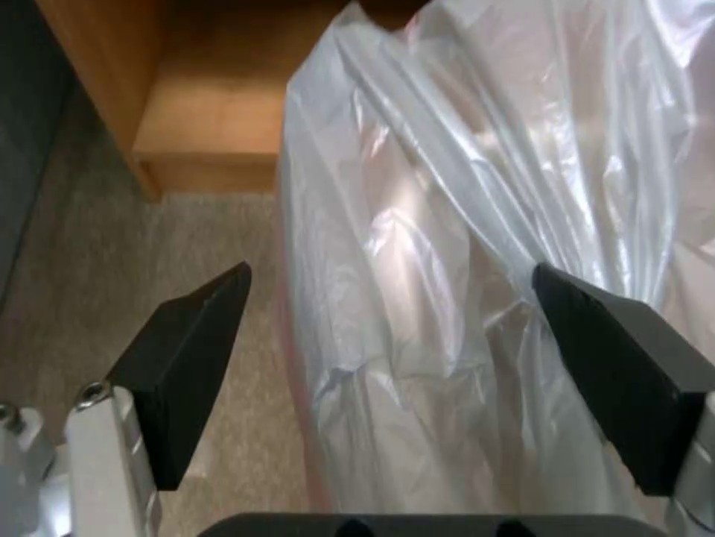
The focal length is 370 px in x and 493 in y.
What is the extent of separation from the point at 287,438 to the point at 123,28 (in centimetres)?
34.4

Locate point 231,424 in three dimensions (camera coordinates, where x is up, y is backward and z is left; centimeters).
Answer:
(-11.6, -35.7, 12.6)

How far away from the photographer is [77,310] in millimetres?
390

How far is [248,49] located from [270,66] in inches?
1.41

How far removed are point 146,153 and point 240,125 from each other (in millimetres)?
101

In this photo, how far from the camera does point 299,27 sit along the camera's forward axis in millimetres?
465

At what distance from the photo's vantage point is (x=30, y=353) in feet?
1.22

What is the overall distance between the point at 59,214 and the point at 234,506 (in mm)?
333

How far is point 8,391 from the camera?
358 mm

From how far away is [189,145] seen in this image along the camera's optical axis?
1.291 feet

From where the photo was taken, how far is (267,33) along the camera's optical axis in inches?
18.06

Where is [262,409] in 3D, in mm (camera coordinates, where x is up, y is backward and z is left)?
(-106, -363, 96)

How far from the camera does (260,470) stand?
343 millimetres

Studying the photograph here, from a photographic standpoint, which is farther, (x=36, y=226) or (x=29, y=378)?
(x=36, y=226)

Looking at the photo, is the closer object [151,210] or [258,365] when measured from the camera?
[258,365]

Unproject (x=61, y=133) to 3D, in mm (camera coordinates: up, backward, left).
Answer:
(128, -461, 381)

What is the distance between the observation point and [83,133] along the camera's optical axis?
0.46m

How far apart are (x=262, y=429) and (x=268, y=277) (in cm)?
12.4

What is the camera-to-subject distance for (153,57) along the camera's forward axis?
41.6 cm

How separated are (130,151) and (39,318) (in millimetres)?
167
